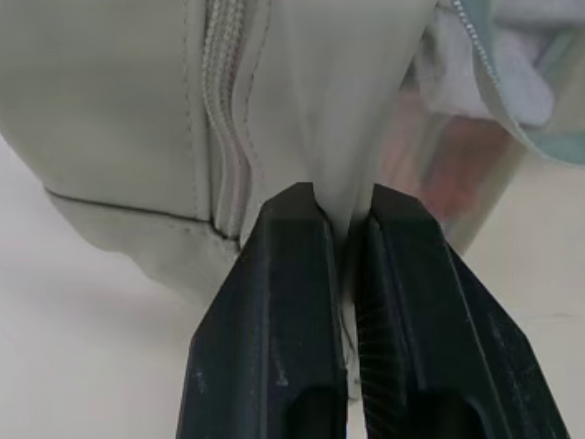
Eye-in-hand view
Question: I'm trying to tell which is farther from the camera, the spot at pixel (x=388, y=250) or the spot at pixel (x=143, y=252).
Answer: The spot at pixel (x=143, y=252)

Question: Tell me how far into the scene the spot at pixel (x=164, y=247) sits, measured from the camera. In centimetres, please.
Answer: 15.5 cm

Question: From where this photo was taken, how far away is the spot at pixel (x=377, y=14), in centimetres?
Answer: 7.8 cm

